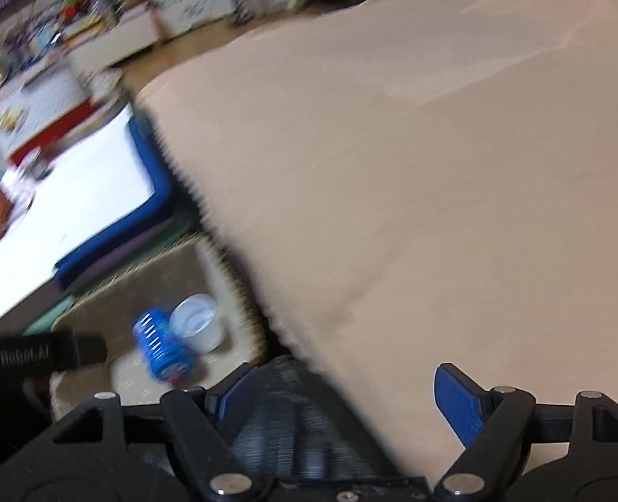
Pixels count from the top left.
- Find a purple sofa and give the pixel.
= Purple sofa not visible
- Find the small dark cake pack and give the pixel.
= Not in view
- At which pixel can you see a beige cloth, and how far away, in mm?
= column 446, row 162, 325 millimeters
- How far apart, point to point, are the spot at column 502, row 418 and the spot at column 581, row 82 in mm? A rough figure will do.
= 476
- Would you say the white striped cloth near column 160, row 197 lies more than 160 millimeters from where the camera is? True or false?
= No white striped cloth in view
